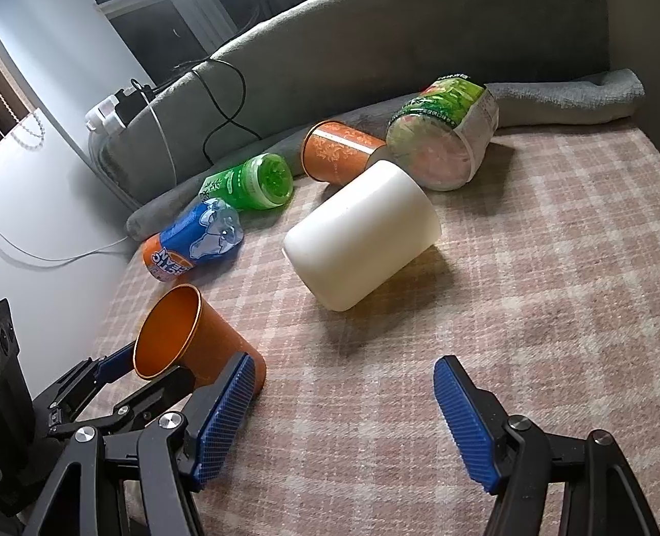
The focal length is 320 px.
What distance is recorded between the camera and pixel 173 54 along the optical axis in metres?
0.809

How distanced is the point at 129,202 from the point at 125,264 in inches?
5.11

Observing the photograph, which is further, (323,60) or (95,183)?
(95,183)

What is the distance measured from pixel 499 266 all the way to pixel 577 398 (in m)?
0.107

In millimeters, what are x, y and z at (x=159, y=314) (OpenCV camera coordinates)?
(-128, 33, 209)

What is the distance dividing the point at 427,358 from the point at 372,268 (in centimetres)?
6.6

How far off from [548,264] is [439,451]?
5.60 inches

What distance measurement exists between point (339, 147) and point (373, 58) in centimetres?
12.8

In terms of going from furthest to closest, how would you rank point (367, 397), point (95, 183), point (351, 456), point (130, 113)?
point (95, 183) → point (130, 113) → point (367, 397) → point (351, 456)

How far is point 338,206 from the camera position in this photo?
7.94 inches

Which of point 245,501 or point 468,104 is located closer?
point 245,501

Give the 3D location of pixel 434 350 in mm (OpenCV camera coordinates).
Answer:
(65, 51, 183)

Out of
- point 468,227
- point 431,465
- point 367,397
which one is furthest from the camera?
point 468,227

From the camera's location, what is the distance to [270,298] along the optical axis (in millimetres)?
283

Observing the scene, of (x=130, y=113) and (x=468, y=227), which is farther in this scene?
(x=130, y=113)

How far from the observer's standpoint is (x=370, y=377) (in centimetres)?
19.1

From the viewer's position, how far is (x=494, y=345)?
0.165m

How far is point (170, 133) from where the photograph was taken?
414 millimetres

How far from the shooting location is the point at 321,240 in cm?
19.4

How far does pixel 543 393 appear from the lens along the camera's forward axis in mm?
134

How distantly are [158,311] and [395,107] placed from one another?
30.2 centimetres

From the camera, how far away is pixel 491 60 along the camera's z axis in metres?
0.260

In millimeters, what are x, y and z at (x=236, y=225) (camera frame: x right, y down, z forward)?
(-108, -50, 353)
